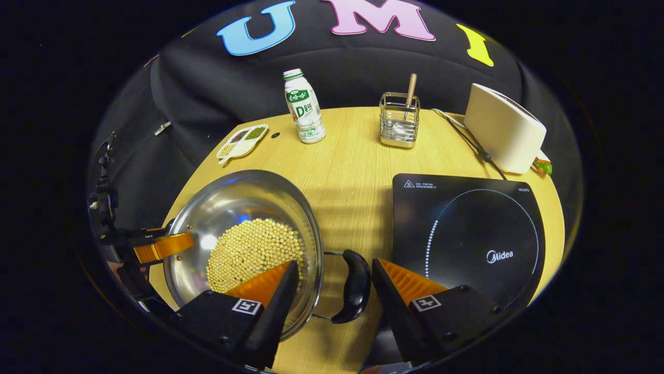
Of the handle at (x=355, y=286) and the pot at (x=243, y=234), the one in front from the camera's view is the handle.
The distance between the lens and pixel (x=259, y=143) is 44.5 cm.
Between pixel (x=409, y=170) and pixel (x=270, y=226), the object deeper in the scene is pixel (x=409, y=170).
